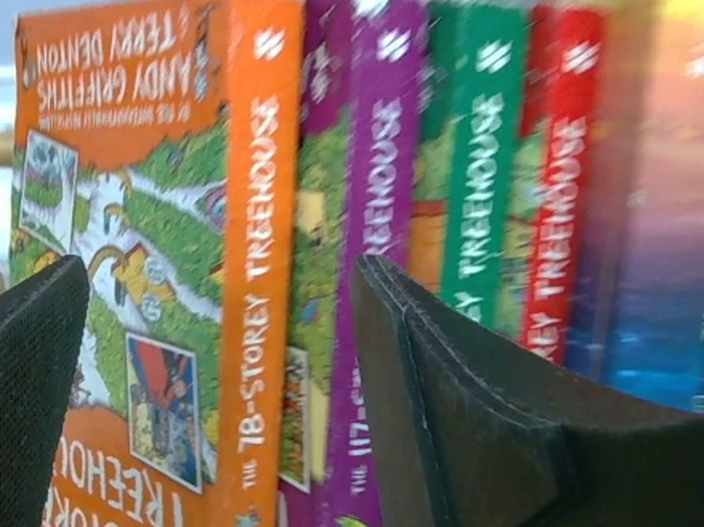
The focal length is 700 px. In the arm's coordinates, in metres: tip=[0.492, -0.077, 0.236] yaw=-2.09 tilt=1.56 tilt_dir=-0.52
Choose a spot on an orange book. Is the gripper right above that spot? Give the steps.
Orange book: pixel (162, 74)
Going straight down, the gripper lands at: (205, 350)
Error right in the picture ≈ -0.016 m
Error up in the picture ≈ 0.061 m
Picture right, in the arm's axes = (cos(yaw), sin(yaw)) = (cos(-2.09), sin(-2.09)) = (-0.496, -0.868)
Picture up, in the arm's axes = (-sin(yaw), cos(yaw)) = (0.868, -0.496)
Move = error right × picture right + error up × picture up = -0.016 × (-0.496, -0.868) + 0.061 × (0.868, -0.496) = (0.061, -0.016) m
Goal = tip + move = (0.492, -0.077) + (0.061, -0.016) = (0.553, -0.093) m
Length of the move = √(0.061² + (-0.016)²) = 0.063 m
Lined up (within 0.02 m)? 0.063 ≥ 0.02, so no
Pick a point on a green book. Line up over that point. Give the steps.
Green book: pixel (478, 23)
Going straight down, the gripper lands at: (205, 350)
Error right in the picture ≈ 0.059 m
Error up in the picture ≈ 0.056 m
Picture right, in the arm's axes = (cos(yaw), sin(yaw)) = (cos(-2.09), sin(-2.09)) = (-0.496, -0.868)
Picture up, in the arm's axes = (-sin(yaw), cos(yaw)) = (0.868, -0.496)
Move = error right × picture right + error up × picture up = 0.059 × (-0.496, -0.868) + 0.056 × (0.868, -0.496) = (0.019, -0.079) m
Goal = tip + move = (0.492, -0.077) + (0.019, -0.079) = (0.511, -0.156) m
Length of the move = √(0.019² + (-0.079)²) = 0.081 m
Lined up before moving (within 0.02 m)? 0.081 ≥ 0.02, so no
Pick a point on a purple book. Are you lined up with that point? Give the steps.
Purple book: pixel (366, 21)
Going straight down, the gripper lands at: (205, 350)
Error right in the picture ≈ 0.032 m
Error up in the picture ≈ 0.054 m
Picture right, in the arm's axes = (cos(yaw), sin(yaw)) = (cos(-2.09), sin(-2.09)) = (-0.496, -0.868)
Picture up, in the arm's axes = (-sin(yaw), cos(yaw)) = (0.868, -0.496)
Move = error right × picture right + error up × picture up = 0.032 × (-0.496, -0.868) + 0.054 × (0.868, -0.496) = (0.031, -0.055) m
Goal = tip + move = (0.492, -0.077) + (0.031, -0.055) = (0.523, -0.132) m
Length of the move = √(0.031² + (-0.055)²) = 0.063 m
Lined up (within 0.02 m)? 0.063 ≥ 0.02, so no
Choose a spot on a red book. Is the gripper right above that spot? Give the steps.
Red book: pixel (568, 23)
Going straight down, the gripper lands at: (205, 350)
Error right in the picture ≈ 0.082 m
Error up in the picture ≈ 0.056 m
Picture right, in the arm's axes = (cos(yaw), sin(yaw)) = (cos(-2.09), sin(-2.09)) = (-0.496, -0.868)
Picture up, in the arm's axes = (-sin(yaw), cos(yaw)) = (0.868, -0.496)
Move = error right × picture right + error up × picture up = 0.082 × (-0.496, -0.868) + 0.056 × (0.868, -0.496) = (0.008, -0.099) m
Goal = tip + move = (0.492, -0.077) + (0.008, -0.099) = (0.500, -0.176) m
Length of the move = √(0.008² + (-0.099)²) = 0.099 m
Lined up (within 0.02 m)? 0.099 ≥ 0.02, so no
